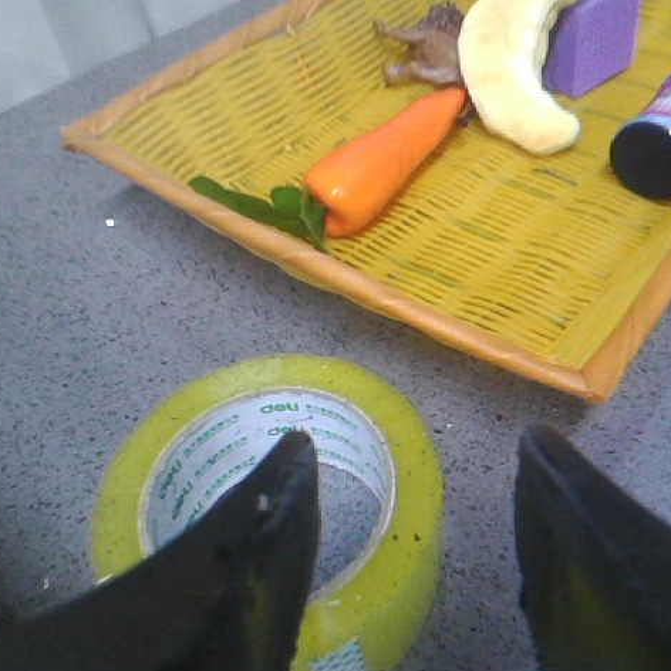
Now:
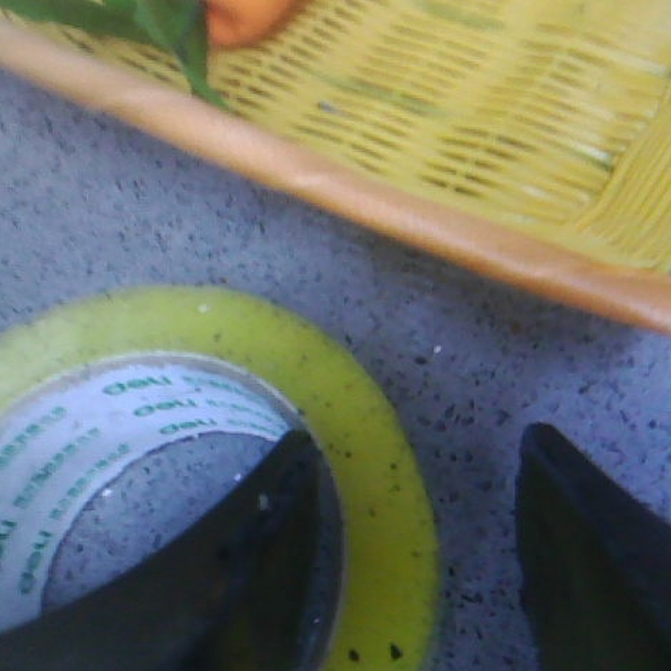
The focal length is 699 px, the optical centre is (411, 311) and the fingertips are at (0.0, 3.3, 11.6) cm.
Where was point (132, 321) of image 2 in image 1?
[284, 370]
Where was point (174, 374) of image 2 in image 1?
[302, 402]
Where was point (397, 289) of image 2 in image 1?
[426, 388]
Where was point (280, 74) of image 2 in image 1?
[364, 255]
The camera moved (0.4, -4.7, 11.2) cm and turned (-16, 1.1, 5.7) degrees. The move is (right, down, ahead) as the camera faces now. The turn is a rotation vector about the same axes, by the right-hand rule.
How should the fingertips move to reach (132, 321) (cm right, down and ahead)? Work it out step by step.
Same point in image 1: (284, 370)
Lens distortion: small
Without the rotation = (284, 370) rotated by (16, -1.1, -5.7) degrees = (265, 186)
Parallax in y = 186 − 321 = -135 px
Pixels from centre = 186 − 311 = -125 px
Depth = (focal length × move down − pixels from centre × move ahead) / parallax = (699 × (-4.7) − (-125) × 11.2) / (-135) = (-3285.3 − (-1400)) / (-135) = -1885.3 / (-135) = 14.0 cm
Right of the camera = (x − centre x) × depth / focal length = (132 − 411) × 14.0 / 699 = -5.6 cm
Down from the camera = (y − centre y) × depth / focal length = (321 − 311) × 14.0 / 699 = 0.2 cm
Offset = (right, down, depth) − fingertips = (-5.6, 0.2, 14.0) − (0.0, 3.3, 11.6) = (-5.6, -3.1, 2.4) cm
Between the fingers? no
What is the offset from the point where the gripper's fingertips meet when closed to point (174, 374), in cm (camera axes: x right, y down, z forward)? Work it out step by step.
Same point in image 1: (302, 402)
Lens distortion: small
Without the rotation = (302, 402) rotated by (16, -1.1, -5.7) degrees = (288, 217)
Parallax in y = 217 − 374 = -157 px
Pixels from centre = 217 − 311 = -94 px
Depth = (focal length × move down − pixels from centre × move ahead) / parallax = (699 × (-4.7) − (-94) × 11.2) / (-157) = (-3285.3 − (-1052.8)) / (-157) = -2232.5 / (-157) = 14.2 cm
Right of the camera = (x − centre x) × depth / focal length = (174 − 411) × 14.2 / 699 = -4.8 cm
Down from the camera = (y − centre y) × depth / focal length = (374 − 311) × 14.2 / 699 = 1.3 cm
Offset = (right, down, depth) − fingertips = (-4.8, 1.3, 14.2) − (0.0, 3.3, 11.6) = (-4.8, -2.0, 2.6) cm
Between the fingers? no
